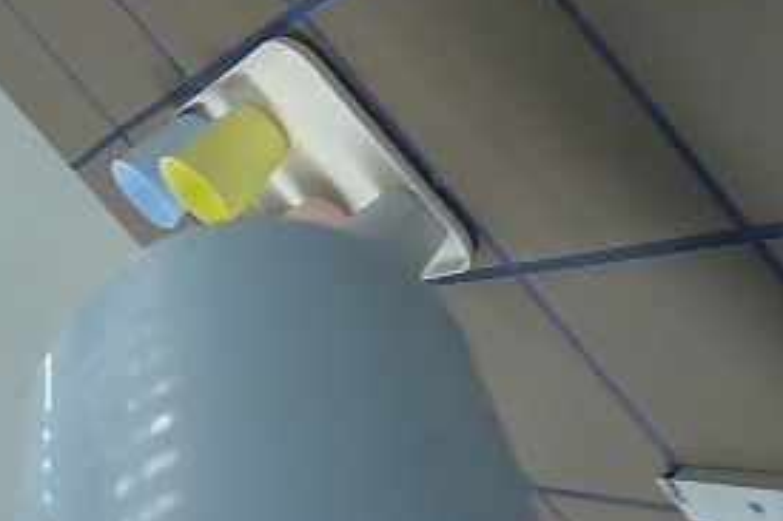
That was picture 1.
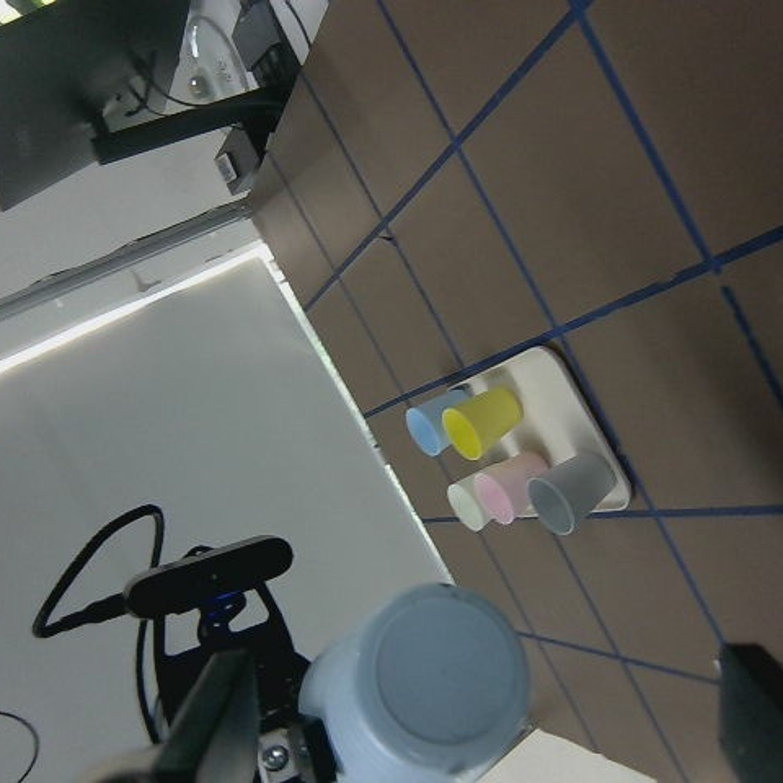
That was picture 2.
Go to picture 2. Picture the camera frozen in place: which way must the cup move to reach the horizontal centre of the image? left
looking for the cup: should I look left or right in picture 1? left
